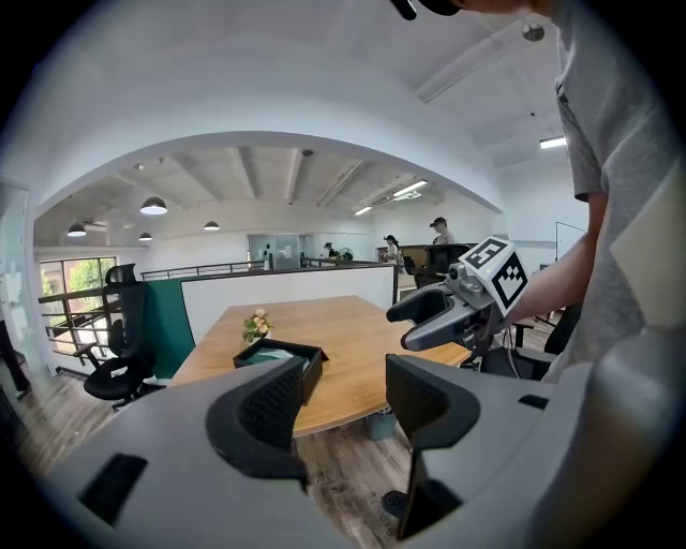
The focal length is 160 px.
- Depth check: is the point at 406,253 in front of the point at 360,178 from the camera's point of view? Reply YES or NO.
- NO
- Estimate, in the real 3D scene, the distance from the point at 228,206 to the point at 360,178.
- 177.7 inches
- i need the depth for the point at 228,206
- 185.7 inches
